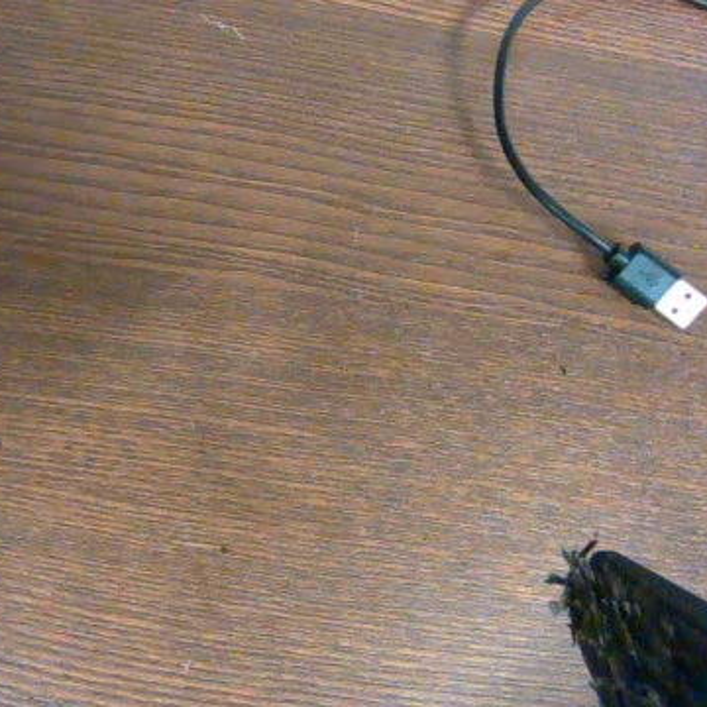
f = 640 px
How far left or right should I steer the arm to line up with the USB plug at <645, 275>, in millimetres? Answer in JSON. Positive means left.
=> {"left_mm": -117}
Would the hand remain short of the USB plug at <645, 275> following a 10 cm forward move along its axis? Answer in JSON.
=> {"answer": true}
